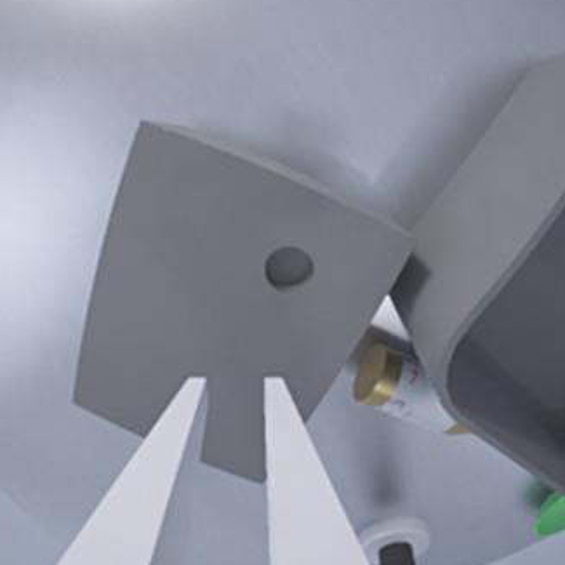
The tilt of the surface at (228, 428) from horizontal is 0°.
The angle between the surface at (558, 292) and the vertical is 90°.
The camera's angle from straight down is 20°.
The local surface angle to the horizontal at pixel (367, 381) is 89°.
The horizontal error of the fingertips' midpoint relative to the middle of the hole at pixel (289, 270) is 3.5 cm.
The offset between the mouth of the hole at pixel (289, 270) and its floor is 1.1 cm.
